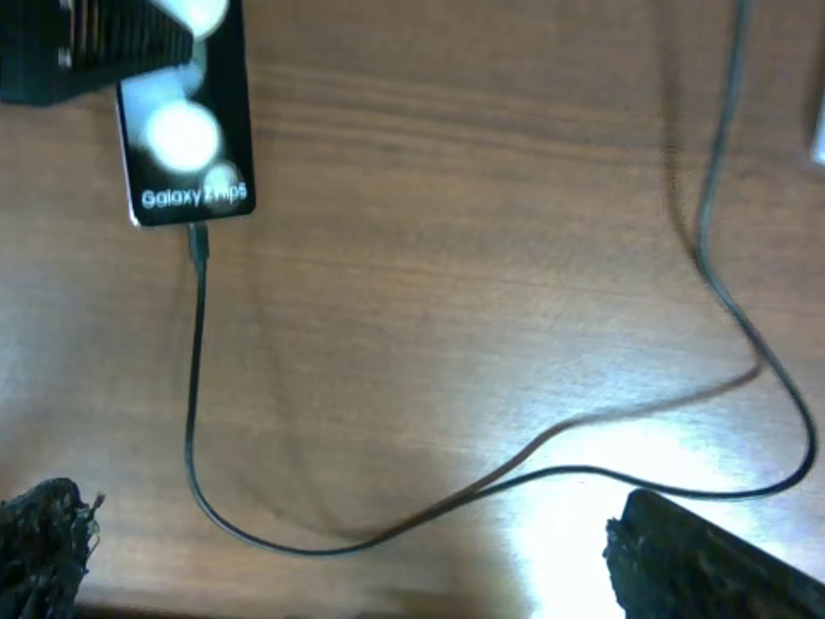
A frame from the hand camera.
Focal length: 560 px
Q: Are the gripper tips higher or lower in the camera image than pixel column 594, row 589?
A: Higher.
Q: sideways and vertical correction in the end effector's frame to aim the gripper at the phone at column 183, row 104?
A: 3.7 inches left and 1.8 inches up.
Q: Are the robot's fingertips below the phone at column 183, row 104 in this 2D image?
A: Yes.
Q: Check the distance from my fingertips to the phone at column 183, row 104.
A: About 10.3 inches.
